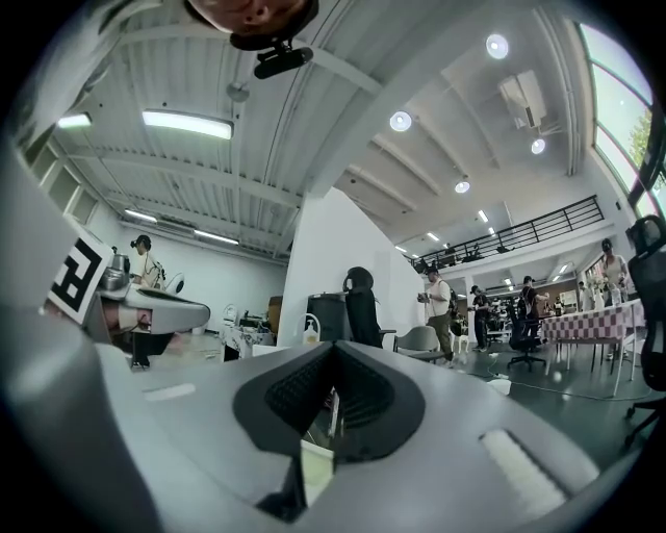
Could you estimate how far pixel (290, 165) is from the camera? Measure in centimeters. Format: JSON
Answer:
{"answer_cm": 181.3}
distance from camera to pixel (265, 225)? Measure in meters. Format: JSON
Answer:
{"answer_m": 3.374}
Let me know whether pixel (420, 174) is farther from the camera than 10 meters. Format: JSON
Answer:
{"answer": false}
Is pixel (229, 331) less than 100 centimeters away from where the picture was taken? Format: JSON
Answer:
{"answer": false}
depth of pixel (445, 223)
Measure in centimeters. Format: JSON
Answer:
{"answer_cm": 551.1}
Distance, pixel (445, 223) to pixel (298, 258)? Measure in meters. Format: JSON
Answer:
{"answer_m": 6.383}
